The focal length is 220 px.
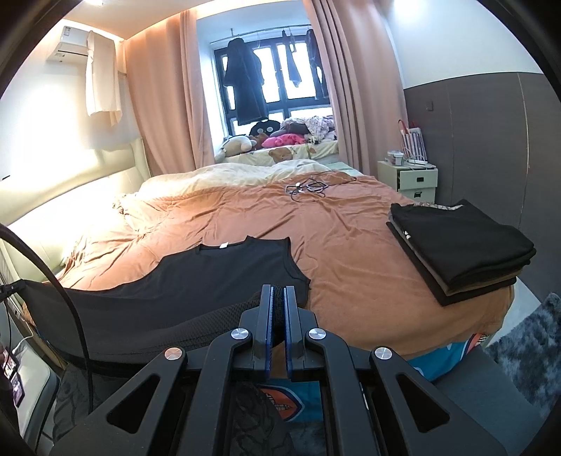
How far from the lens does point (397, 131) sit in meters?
1.55

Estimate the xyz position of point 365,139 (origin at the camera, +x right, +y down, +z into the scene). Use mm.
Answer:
(742, -833, 1623)

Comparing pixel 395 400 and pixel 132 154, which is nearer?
pixel 395 400

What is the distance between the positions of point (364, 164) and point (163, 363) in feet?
6.46

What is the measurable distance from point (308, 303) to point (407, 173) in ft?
4.94

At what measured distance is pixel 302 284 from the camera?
1.518ft

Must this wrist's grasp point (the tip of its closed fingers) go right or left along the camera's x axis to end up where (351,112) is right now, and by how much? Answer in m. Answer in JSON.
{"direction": "right", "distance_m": 0.615}

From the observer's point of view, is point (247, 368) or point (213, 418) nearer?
point (213, 418)

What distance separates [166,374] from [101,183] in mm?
1742

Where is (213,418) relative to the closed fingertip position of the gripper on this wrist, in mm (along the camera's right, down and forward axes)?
(-18, 11, -89)

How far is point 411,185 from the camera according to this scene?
143.5 centimetres

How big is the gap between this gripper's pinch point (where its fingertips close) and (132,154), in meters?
2.10

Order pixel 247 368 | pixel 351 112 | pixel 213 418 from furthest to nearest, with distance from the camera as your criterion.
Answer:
pixel 351 112 → pixel 247 368 → pixel 213 418

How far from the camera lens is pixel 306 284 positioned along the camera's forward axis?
0.46 metres

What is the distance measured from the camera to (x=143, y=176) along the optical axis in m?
1.70

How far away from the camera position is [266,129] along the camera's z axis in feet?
7.08

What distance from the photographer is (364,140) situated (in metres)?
1.63

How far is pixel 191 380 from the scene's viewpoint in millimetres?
64

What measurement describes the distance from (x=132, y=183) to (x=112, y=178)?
9.26 inches

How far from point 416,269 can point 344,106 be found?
1.60 meters

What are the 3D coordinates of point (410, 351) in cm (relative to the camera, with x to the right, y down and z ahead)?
(23.3, 20.2, 29.3)

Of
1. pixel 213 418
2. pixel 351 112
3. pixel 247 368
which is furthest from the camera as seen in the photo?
pixel 351 112

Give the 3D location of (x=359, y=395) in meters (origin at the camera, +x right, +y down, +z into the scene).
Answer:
(0.024, 0.046, 0.048)

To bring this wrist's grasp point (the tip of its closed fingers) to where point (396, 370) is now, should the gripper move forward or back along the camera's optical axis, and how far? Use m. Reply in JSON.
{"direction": "back", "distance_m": 0.073}

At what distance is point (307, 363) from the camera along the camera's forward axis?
69 mm

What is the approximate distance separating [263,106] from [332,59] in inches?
36.34
